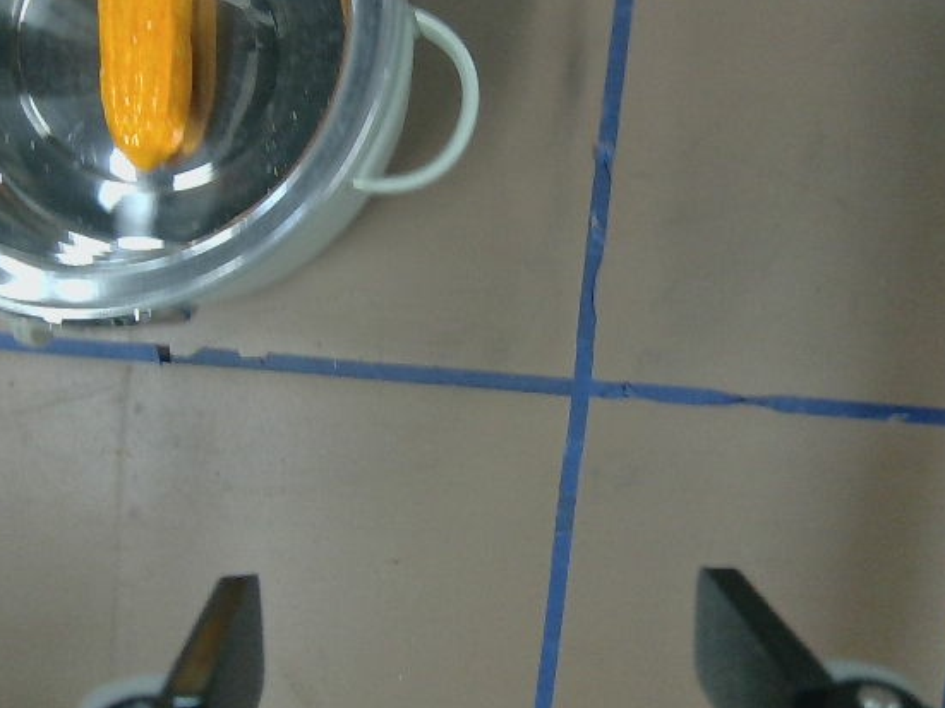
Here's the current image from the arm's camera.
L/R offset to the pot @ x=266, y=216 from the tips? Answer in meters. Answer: left by 0.07
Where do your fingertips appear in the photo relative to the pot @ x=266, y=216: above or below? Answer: below
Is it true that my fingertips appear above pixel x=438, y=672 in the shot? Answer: yes
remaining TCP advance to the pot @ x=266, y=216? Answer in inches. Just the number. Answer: 6
